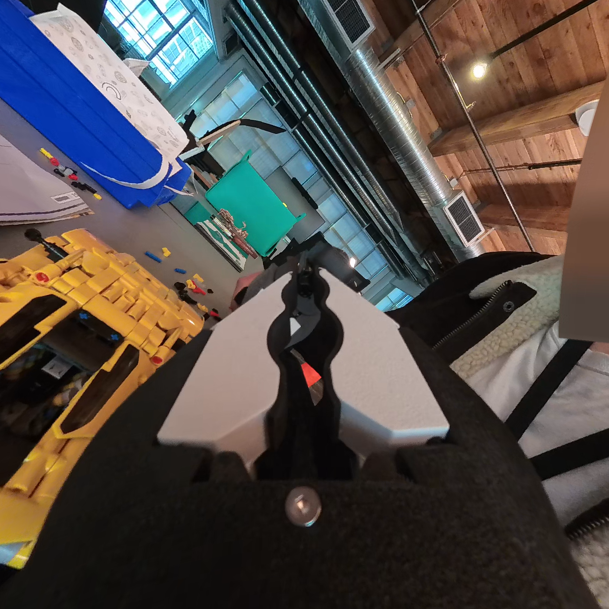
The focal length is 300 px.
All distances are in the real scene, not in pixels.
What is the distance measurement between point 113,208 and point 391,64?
4.409 metres

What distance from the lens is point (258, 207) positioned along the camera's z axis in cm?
141.4

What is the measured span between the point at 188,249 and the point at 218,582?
1.980 ft

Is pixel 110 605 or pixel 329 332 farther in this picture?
pixel 329 332

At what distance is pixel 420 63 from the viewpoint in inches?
135.00

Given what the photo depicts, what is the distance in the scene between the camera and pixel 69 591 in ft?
0.139

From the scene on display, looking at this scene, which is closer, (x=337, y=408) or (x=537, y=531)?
(x=537, y=531)

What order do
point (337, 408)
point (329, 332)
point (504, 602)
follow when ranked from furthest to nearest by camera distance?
point (329, 332) → point (337, 408) → point (504, 602)

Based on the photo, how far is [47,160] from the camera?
37.9 centimetres

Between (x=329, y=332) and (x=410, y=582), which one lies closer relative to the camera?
(x=410, y=582)

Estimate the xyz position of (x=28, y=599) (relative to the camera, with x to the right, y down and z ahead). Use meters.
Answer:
(-0.040, 0.043, 0.044)

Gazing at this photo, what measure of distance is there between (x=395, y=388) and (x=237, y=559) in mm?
48

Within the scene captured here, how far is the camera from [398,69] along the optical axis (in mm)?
3647

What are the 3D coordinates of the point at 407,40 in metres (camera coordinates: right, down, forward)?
(1.031, -2.637, 2.898)

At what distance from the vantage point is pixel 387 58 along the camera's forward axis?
10.174 feet

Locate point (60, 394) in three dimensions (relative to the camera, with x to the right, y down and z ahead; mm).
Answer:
(-108, 40, 135)

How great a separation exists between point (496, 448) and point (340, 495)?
3.6 centimetres

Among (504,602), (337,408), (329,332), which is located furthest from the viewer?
(329,332)

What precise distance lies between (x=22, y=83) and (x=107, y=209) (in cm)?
18.8

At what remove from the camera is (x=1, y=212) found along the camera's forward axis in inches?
9.11

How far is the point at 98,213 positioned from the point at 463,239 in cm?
424.3

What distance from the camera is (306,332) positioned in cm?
35.4

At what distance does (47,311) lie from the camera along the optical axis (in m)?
0.127
